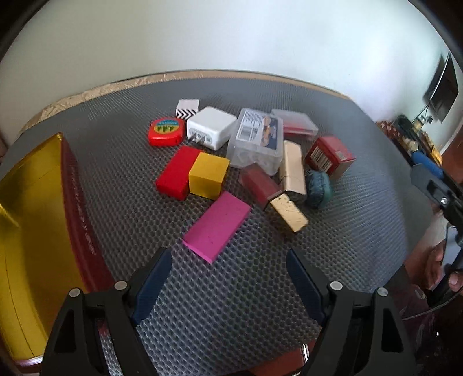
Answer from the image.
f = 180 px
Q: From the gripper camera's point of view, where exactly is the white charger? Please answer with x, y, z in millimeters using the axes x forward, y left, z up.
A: (205, 21, 87)
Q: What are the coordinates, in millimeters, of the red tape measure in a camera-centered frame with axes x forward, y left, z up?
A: (209, 80, 86)
